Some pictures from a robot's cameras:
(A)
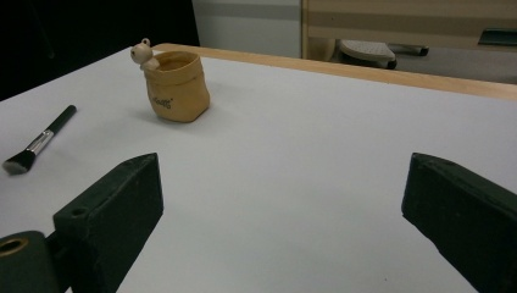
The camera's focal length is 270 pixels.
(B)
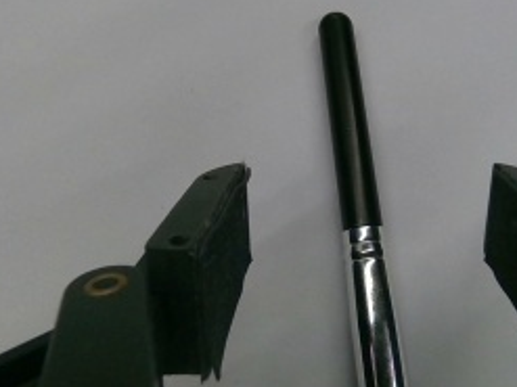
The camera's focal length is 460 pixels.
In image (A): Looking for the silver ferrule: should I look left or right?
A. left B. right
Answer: A. left
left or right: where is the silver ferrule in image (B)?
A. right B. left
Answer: A. right
